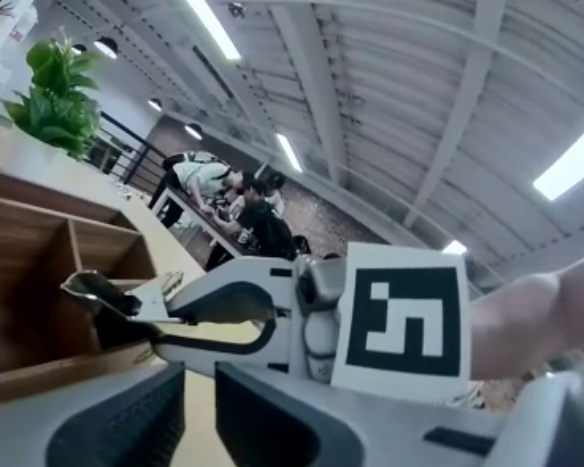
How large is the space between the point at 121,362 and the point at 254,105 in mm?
4503

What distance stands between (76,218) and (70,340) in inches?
4.02

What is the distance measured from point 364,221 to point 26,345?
466.1cm

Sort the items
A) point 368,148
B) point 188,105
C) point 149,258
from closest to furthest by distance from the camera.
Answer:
point 149,258 → point 368,148 → point 188,105

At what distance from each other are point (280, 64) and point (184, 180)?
6.947ft

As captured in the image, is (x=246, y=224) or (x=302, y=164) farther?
(x=302, y=164)

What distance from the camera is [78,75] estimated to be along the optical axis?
28.1 centimetres

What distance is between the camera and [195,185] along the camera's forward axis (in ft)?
6.497

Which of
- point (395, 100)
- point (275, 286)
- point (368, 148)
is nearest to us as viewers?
point (275, 286)

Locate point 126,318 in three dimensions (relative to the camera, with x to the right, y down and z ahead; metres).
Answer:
(-0.106, 0.058, 0.126)

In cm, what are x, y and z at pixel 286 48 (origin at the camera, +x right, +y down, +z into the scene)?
(7.9, -218.3, 254.9)

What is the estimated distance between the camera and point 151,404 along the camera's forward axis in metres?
0.063

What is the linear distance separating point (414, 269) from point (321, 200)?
456.5cm

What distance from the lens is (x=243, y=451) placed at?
3.12 inches

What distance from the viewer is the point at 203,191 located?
2.068m

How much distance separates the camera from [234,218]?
5.957ft

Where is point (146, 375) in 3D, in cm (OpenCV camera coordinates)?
(-5.3, 5.7, 7.3)

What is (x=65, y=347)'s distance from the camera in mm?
114

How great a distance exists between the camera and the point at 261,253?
1820mm

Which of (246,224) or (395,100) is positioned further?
(395,100)

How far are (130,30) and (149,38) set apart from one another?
0.371m

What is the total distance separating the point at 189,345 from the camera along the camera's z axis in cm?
14.2

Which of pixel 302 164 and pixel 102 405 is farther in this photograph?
pixel 302 164
